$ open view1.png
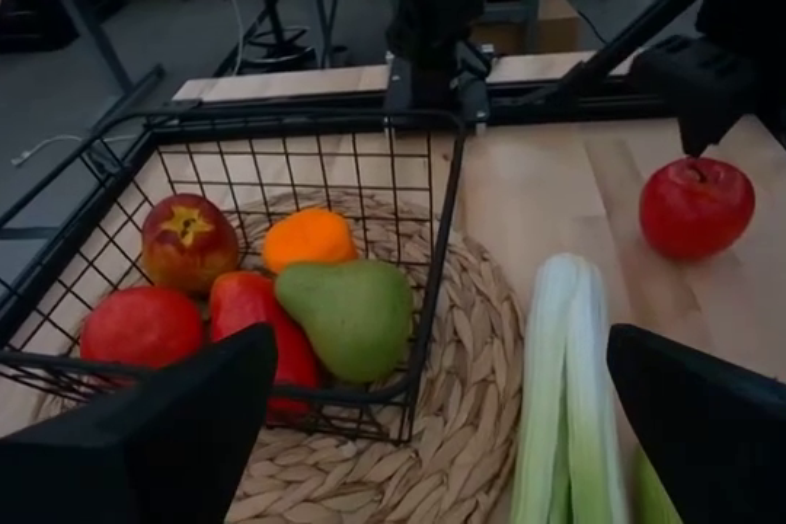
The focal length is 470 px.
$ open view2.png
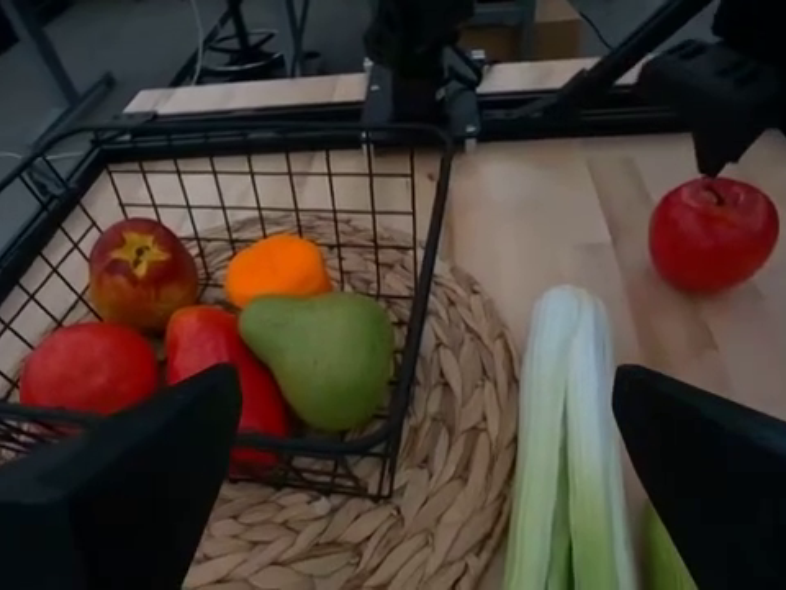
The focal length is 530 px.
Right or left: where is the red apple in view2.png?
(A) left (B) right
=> (B) right
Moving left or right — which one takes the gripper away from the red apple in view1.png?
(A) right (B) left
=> (B) left
